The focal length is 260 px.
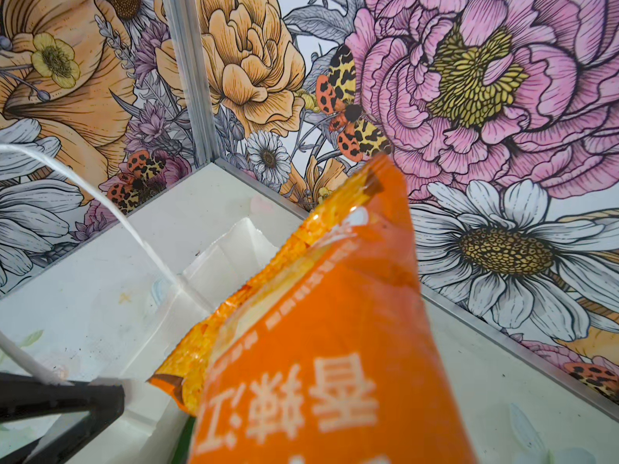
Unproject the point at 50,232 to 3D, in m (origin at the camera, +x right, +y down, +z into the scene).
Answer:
(-0.497, 0.000, 0.443)

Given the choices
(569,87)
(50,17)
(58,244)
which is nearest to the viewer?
(569,87)

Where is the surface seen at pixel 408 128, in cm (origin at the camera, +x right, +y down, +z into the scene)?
(13.5, -13.4, 38.8)

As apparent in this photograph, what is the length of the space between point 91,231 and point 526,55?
735 millimetres

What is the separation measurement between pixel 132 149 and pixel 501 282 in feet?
2.33

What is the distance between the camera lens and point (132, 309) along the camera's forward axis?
395mm

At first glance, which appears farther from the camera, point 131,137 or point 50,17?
point 131,137

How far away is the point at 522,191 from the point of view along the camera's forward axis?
1.162 ft

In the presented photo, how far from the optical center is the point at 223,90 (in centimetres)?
55.5

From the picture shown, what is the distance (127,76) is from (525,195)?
25.25 inches

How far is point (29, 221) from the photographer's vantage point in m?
0.41

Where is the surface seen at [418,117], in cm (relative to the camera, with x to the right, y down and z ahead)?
(14.2, -14.1, 37.4)

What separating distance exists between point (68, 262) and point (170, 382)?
0.50 metres

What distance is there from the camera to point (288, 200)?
2.022ft

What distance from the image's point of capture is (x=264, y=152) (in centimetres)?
59.0

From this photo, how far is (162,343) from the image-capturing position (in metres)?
0.14

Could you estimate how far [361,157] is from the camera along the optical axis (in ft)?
1.48

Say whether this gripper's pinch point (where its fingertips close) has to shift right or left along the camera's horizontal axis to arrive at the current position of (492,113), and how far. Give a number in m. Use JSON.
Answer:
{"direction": "right", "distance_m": 0.217}

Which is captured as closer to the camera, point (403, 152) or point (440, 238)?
point (403, 152)

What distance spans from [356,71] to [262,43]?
176 millimetres

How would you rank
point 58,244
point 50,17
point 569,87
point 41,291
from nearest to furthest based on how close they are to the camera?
1. point 569,87
2. point 50,17
3. point 41,291
4. point 58,244

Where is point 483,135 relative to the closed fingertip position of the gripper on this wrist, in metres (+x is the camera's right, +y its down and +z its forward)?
(0.217, -0.163, 0.254)

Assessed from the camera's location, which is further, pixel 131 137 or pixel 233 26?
pixel 131 137

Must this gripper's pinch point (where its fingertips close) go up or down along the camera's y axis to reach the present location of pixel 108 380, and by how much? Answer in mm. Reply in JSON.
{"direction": "down", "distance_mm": 24}

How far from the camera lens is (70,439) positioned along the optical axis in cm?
11.0

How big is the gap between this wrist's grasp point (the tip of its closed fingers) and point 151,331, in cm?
8.9

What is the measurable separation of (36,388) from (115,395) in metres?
0.04
